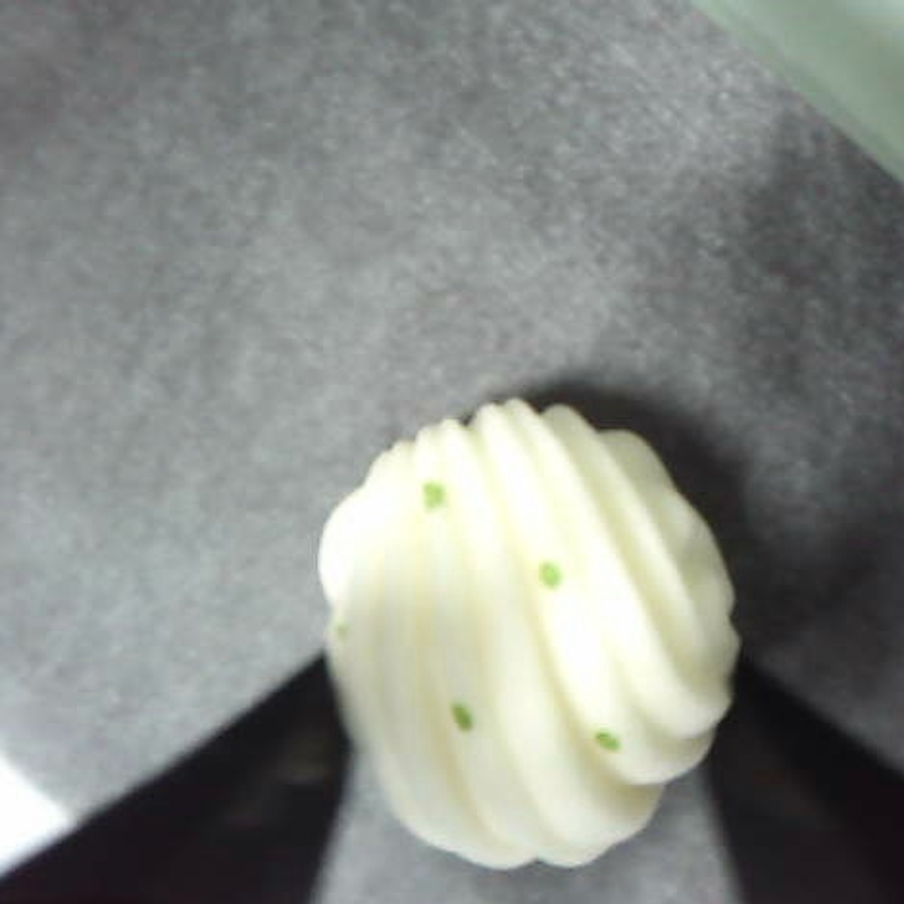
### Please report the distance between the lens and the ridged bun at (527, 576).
around 9.2 cm

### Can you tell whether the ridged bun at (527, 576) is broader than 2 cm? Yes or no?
yes

